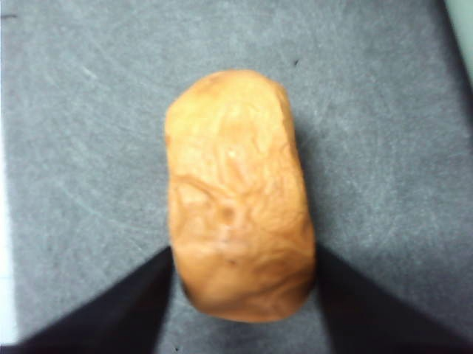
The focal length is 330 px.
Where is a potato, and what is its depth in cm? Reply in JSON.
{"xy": [242, 230], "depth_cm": 9.6}
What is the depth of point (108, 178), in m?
0.15
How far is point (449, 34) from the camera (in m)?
0.17
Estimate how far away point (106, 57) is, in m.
0.16
